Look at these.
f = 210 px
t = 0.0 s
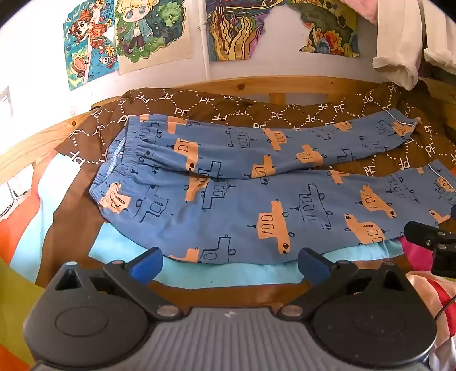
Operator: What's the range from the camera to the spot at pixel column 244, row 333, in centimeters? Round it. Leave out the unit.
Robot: 5
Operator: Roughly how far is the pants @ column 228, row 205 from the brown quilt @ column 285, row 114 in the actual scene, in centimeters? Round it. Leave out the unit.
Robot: 35
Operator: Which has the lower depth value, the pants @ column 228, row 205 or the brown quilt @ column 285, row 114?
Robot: pants
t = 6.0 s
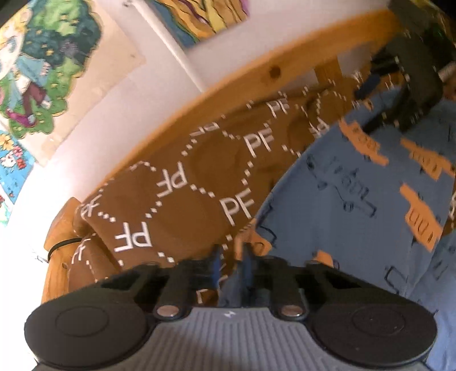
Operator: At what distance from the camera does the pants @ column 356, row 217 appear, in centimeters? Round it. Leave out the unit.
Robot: 15
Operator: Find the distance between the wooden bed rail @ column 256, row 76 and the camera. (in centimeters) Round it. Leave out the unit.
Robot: 26
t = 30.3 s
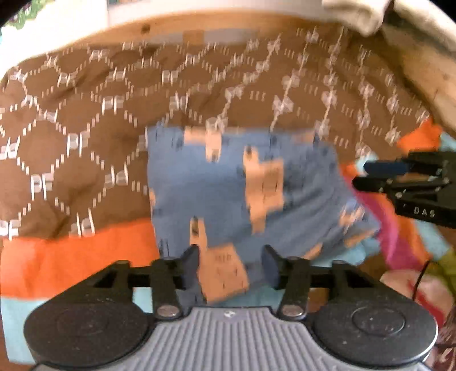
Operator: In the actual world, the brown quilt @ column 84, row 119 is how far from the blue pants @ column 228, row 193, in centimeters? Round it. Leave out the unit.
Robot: 21
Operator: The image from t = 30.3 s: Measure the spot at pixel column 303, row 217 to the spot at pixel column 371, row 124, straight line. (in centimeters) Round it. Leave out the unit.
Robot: 25
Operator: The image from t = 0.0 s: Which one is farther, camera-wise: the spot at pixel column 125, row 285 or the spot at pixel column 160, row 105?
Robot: spot at pixel column 160, row 105
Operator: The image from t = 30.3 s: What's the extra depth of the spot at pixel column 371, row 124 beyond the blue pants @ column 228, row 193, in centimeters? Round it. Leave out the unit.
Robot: 10
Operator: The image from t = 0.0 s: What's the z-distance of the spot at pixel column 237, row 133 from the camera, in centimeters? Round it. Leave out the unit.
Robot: 42
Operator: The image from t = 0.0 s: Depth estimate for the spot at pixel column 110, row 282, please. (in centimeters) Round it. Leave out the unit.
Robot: 8
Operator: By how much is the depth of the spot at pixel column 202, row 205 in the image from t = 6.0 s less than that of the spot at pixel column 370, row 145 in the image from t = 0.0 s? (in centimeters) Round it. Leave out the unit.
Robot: 16
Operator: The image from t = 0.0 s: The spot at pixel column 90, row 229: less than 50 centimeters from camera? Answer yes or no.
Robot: yes
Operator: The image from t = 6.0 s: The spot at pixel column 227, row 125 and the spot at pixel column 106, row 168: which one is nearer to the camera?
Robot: spot at pixel column 227, row 125
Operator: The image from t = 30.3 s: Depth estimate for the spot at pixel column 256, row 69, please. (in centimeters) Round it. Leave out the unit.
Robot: 37
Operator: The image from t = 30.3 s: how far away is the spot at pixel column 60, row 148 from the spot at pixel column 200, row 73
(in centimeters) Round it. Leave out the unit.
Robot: 28
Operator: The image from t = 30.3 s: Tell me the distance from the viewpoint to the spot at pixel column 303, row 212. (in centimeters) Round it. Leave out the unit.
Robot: 20
